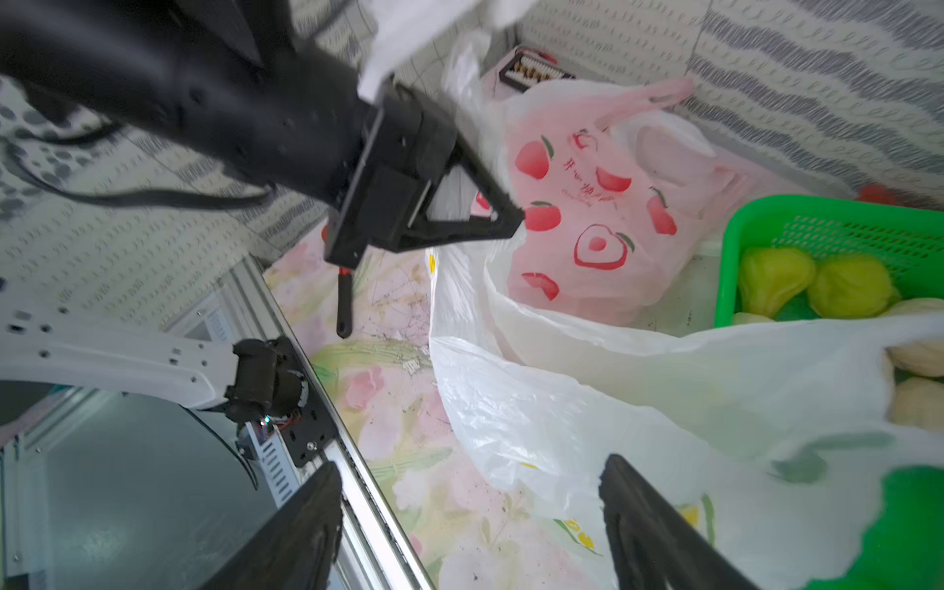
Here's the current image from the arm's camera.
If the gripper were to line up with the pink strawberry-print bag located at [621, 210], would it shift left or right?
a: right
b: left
a

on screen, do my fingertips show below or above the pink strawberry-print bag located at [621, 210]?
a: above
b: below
b

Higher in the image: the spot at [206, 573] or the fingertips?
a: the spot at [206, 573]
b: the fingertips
b

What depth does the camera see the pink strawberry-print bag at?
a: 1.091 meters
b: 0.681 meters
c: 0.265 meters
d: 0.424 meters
d

